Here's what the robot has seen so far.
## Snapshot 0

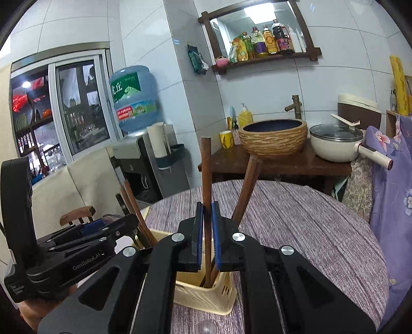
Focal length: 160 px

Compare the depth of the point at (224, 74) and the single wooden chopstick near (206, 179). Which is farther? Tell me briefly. The point at (224, 74) lies farther out.
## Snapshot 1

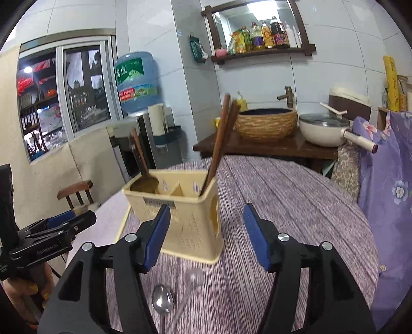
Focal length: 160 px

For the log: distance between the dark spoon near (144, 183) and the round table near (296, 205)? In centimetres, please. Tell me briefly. That's roughly 33.7 centimeters.
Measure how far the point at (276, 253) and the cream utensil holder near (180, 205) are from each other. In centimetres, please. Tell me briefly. About 13.9 centimeters apart.
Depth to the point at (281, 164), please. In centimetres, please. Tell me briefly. Looks like 52.4 centimeters.
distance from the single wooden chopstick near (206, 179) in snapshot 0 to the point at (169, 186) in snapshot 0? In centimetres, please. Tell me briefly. Around 84.6 centimeters.
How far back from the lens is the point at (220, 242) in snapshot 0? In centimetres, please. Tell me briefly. Somewhere near 7.8 centimeters.
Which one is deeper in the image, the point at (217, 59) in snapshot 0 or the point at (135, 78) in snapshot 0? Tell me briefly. My answer is the point at (217, 59) in snapshot 0.
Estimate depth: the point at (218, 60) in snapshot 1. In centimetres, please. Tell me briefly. 98.9 centimeters or so.
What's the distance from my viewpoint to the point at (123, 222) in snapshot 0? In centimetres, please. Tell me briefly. Depth: 14.3 centimeters.
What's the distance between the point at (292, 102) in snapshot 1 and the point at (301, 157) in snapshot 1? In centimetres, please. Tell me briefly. approx 43.5 centimeters
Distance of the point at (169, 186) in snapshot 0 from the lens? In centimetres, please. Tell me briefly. The point at (169, 186) in snapshot 0 sits about 92.6 centimeters away.
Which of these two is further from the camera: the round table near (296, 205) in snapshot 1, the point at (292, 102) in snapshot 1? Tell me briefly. the point at (292, 102) in snapshot 1
